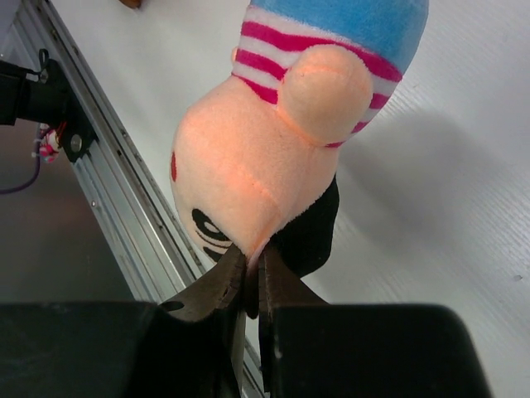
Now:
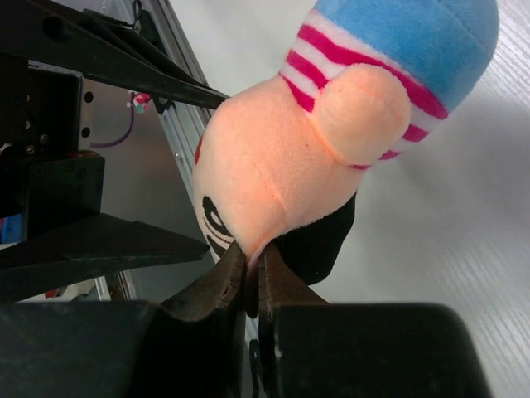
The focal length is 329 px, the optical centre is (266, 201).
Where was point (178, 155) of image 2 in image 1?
[95, 204]
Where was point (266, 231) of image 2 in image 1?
moved
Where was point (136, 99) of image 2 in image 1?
[43, 149]
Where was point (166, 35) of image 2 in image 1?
[77, 84]
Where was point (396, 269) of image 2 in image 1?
[325, 289]
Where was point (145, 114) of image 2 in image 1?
[54, 165]
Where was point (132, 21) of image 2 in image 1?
[37, 69]
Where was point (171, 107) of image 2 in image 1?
[86, 155]
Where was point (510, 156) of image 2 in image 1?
[402, 176]
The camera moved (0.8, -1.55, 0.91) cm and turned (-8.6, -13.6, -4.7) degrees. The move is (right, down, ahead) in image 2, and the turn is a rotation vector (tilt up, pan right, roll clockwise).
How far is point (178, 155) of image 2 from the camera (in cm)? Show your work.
Match in image 1: (95, 204)
Lens distortion: small
With the camera's turn undone = (95, 204) rotated by (8.6, 13.6, 4.7) degrees = (186, 146)
Parallax in y = 146 - 155 = -9 px, too small to triangulate
Depth by eye: about 52.2 cm
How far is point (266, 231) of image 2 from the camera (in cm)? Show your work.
Match in image 1: it moved, so can't triangulate
Depth by eye: about 12.2 cm
